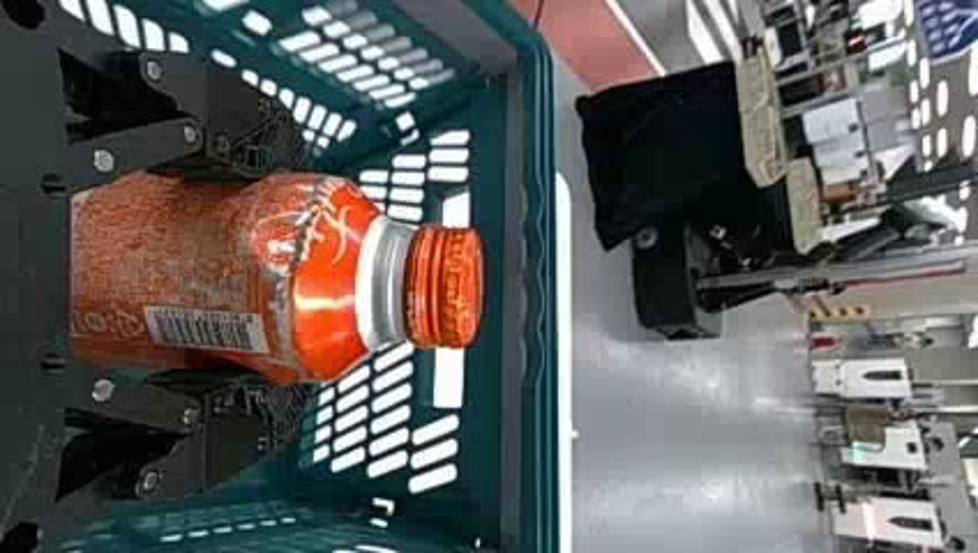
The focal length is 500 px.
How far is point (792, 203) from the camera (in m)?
2.735
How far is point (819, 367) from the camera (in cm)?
586.2
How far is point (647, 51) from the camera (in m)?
3.304
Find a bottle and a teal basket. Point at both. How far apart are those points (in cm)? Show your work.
Bottle: at (259, 275), depth ≈ 13.5 cm
Teal basket: at (411, 79), depth ≈ 33.1 cm
Offset across the image ≈ 13.0 cm
Depth offset = 33.1 - 13.5 = 19.6 cm
Total distance = √(offset across the image² + depth offset²) = √(13.0² + 19.6²) = 23.5 cm
